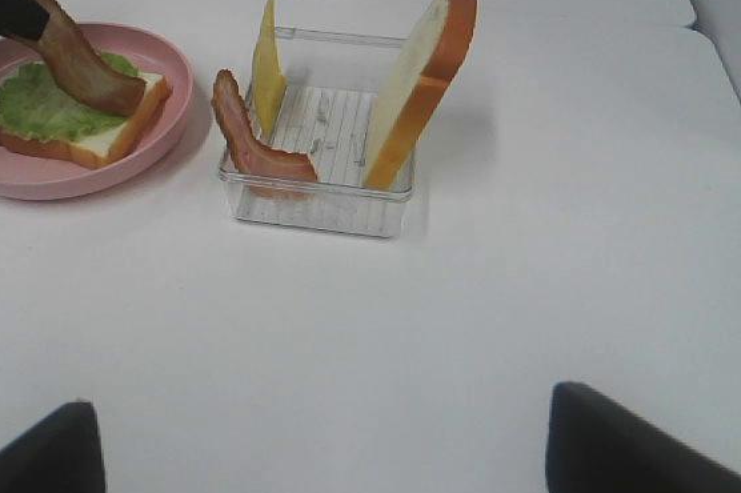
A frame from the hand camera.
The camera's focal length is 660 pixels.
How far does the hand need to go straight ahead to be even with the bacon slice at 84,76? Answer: 41.3 centimetres along the approach axis.
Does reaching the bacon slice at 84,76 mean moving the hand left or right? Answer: Left!
